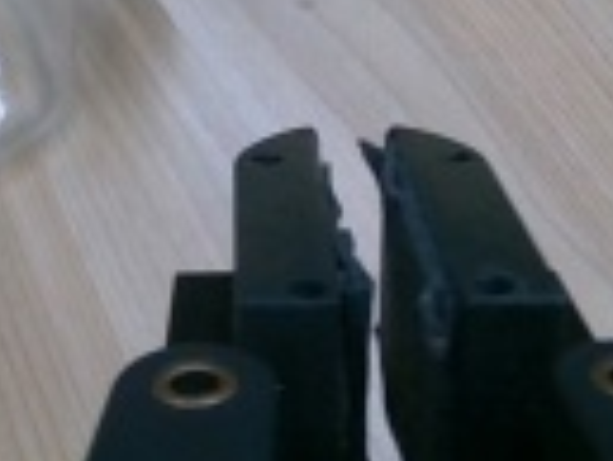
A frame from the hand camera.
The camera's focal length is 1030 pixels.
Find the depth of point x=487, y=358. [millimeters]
Approximately 74 millimeters.

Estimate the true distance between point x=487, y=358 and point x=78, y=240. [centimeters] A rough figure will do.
Straight line: 14 centimeters.

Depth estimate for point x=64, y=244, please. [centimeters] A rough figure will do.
Around 20 centimeters.

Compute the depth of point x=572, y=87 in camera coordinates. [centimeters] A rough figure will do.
25 centimeters, roughly.

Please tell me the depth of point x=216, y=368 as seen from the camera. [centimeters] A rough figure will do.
It's about 7 centimeters away.

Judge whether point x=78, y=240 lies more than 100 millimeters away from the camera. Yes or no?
Yes

